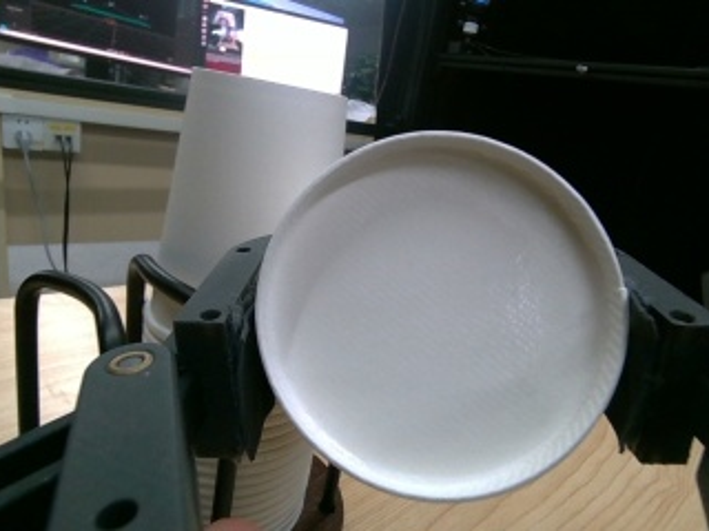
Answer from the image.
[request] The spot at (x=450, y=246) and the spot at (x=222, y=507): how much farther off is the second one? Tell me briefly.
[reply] Estimated 7.8 centimeters.
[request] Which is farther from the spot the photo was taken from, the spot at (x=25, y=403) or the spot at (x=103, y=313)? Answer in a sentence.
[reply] The spot at (x=25, y=403) is more distant.
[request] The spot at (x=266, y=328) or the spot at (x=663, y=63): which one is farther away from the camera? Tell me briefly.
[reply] The spot at (x=663, y=63), I'd say.
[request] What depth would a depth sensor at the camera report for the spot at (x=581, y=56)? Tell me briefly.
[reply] 119.3 centimeters or so.
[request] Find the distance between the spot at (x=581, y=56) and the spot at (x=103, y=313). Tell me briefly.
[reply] Around 135.5 centimeters.
